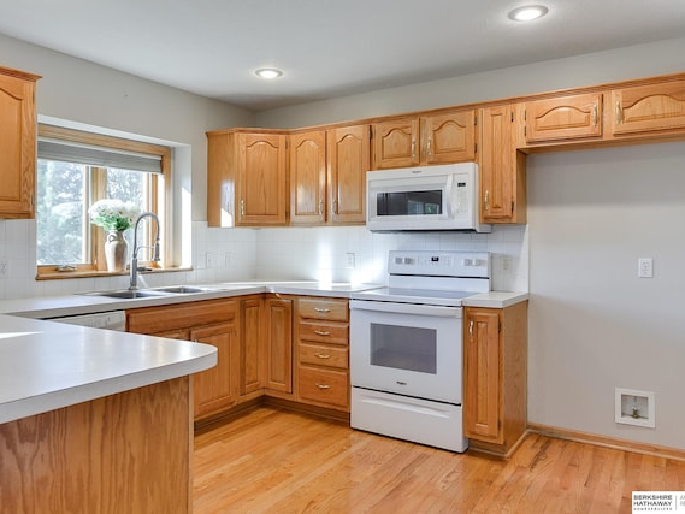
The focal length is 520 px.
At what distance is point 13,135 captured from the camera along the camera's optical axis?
248 cm

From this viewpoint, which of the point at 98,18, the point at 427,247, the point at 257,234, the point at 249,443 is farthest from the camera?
the point at 257,234

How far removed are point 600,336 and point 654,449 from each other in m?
0.67

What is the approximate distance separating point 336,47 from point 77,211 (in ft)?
6.46

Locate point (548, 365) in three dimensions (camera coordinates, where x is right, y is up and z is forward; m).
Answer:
(1.27, -0.67, 3.25)

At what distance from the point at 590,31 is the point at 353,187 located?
1665 millimetres

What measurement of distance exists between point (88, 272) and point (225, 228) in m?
1.08

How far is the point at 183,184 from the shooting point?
155 inches

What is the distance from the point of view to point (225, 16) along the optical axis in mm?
2584

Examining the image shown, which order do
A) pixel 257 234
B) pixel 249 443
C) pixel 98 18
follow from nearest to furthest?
pixel 98 18 < pixel 249 443 < pixel 257 234

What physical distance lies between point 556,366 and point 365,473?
4.54 feet

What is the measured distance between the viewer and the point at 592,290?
313cm

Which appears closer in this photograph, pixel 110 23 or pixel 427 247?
pixel 110 23

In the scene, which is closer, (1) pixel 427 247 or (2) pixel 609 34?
(2) pixel 609 34

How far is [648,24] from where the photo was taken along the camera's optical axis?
2.70m

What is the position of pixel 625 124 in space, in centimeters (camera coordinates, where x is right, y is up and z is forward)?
(149, 70, 277)

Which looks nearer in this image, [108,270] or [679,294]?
[679,294]

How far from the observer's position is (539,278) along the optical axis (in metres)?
3.28

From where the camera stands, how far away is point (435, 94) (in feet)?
11.9

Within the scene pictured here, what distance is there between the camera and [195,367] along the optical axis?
135 cm

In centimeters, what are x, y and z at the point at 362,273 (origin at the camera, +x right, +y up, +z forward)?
(15, -13, 395)

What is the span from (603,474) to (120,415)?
2.45 m

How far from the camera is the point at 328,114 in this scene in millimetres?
4104
